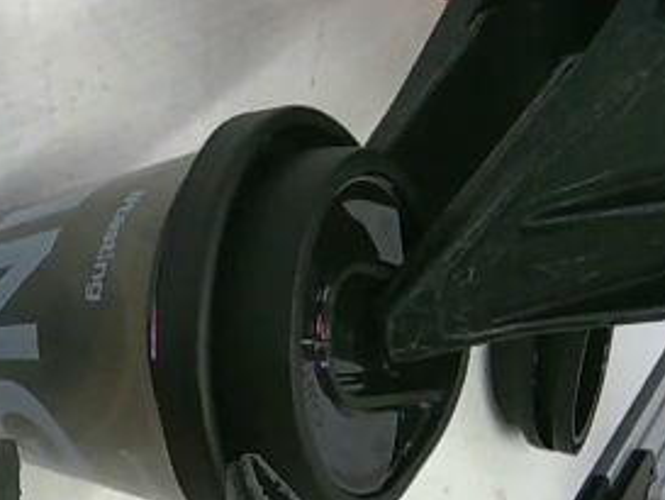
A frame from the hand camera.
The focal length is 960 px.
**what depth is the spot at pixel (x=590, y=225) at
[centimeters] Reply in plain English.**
Its depth is about 19.8 cm.

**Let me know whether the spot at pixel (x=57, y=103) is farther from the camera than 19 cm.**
Yep

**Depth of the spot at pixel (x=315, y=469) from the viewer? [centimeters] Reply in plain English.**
The camera is 16.2 cm from the spot at pixel (x=315, y=469).

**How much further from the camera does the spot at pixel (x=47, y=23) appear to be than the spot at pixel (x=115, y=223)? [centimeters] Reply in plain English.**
8.4 cm behind.

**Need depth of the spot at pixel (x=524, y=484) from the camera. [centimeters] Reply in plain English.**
Around 50.8 cm.

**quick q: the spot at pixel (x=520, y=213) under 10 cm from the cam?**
Nope

